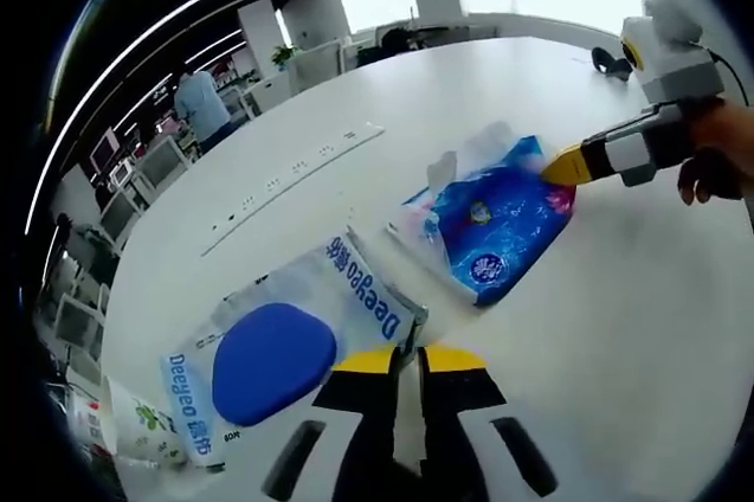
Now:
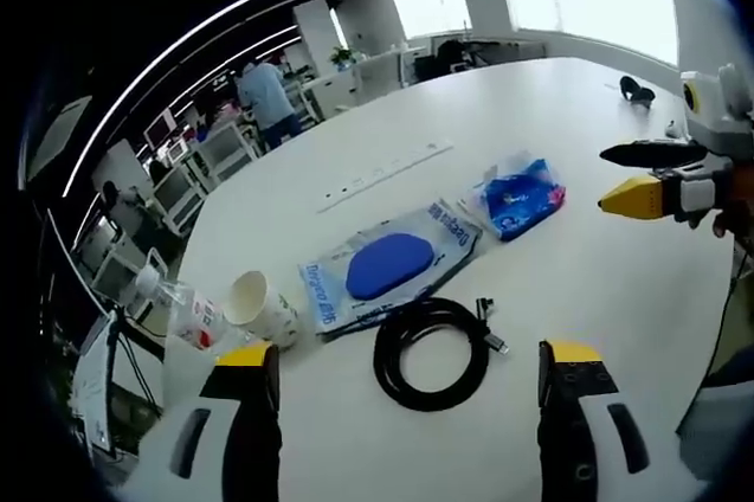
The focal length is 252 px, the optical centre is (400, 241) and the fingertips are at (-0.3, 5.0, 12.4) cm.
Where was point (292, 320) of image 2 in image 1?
[168, 440]
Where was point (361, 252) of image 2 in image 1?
[228, 338]
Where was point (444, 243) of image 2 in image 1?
[355, 328]
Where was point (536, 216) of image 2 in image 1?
[535, 245]
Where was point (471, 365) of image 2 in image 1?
out of view
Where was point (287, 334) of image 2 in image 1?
[168, 456]
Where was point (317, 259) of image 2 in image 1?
[183, 345]
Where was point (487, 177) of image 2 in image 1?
[435, 177]
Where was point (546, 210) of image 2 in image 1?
[549, 230]
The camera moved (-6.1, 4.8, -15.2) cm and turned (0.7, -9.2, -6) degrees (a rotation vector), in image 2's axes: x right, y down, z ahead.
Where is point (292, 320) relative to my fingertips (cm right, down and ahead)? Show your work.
Match in image 1: (168, 440)
Lens distortion: too large to triangulate
Estimated depth ≈ 25.8 cm
Right of the camera ≈ -12.3 cm
Down from the camera ≈ 9.0 cm
Offset = (right, down, depth) - fingertips = (-12.3, 9.0, 25.8) - (-0.3, 5.0, 12.4) = (-12.0, 4.0, 13.4) cm
Between the fingers? no
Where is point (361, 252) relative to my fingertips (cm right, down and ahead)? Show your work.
Match in image 1: (228, 338)
Lens distortion: too large to triangulate
Estimated depth ≈ 31.5 cm
Right of the camera = (x - centre x) * depth / focal length = (361 - 400) * 31.5 / 252 = -4.9 cm
Down from the camera = (y - centre y) * depth / focal length = (252 - 241) * 31.5 / 252 = 1.4 cm
Offset = (right, down, depth) - fingertips = (-4.9, 1.4, 31.5) - (-0.3, 5.0, 12.4) = (-4.6, -3.6, 19.1) cm
Between the fingers? no
